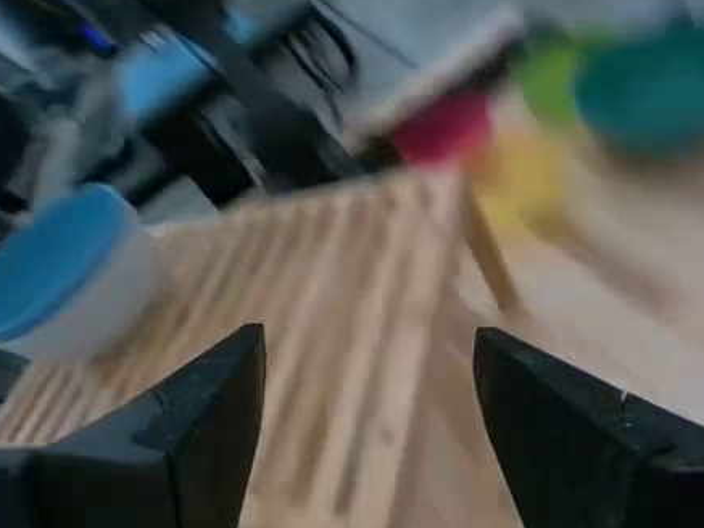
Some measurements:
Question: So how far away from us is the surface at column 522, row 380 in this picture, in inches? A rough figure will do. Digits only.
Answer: 3

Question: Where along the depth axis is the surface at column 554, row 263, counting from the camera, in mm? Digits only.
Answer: 499

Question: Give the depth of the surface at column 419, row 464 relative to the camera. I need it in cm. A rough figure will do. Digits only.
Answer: 25

